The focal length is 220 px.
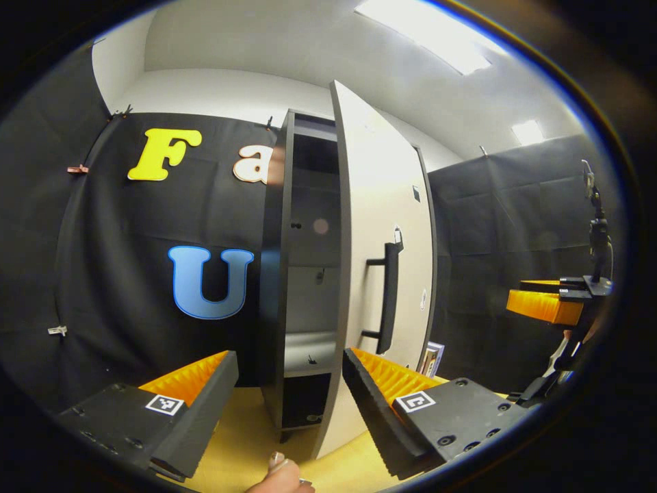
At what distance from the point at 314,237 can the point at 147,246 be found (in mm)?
605

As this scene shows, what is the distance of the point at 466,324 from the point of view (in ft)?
3.676

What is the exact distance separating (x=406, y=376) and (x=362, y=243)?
0.176 meters

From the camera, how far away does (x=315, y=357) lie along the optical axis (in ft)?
1.521

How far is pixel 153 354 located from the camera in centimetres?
53.2

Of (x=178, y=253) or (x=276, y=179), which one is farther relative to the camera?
(x=178, y=253)

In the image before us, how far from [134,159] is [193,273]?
0.621 meters

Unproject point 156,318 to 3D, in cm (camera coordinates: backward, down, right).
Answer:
(-56.7, 29.9, -60.3)

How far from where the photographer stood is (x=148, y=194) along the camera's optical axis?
0.601 metres

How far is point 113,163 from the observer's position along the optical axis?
0.512 m

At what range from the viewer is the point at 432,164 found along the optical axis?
1.619 m

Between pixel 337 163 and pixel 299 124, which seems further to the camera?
pixel 337 163

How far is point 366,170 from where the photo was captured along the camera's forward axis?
0.927ft

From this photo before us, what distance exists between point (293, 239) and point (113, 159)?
88.7 centimetres

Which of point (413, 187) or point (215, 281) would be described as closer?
point (413, 187)

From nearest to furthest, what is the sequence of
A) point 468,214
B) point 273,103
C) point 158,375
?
point 158,375 → point 273,103 → point 468,214

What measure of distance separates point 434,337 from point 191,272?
1.477 metres

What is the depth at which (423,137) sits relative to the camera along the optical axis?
5.455 feet

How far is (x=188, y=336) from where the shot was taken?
2.028 ft

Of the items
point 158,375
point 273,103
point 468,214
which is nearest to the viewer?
point 158,375

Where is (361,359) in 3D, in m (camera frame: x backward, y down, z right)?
(-0.136, 0.090, 0.027)

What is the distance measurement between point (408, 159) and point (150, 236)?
0.853 meters

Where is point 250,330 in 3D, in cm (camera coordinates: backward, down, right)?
(-74.1, 36.7, -28.7)
